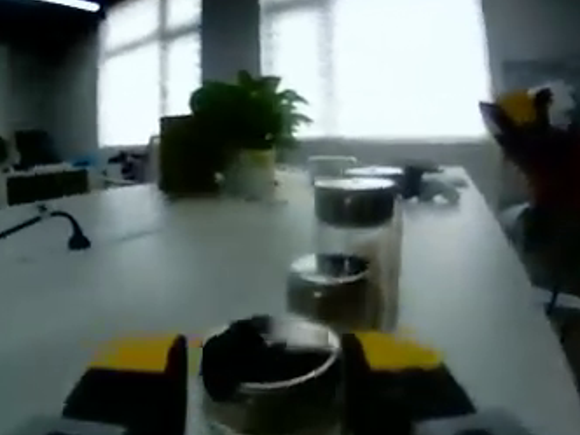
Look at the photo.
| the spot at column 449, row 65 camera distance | 2.2 meters. |
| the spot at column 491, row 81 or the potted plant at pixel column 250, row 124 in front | The potted plant at pixel column 250, row 124. |
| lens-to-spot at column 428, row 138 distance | 2.4 meters. |
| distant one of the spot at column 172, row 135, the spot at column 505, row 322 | The spot at column 172, row 135. |
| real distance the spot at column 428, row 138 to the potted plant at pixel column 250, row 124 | 1.8 meters. |
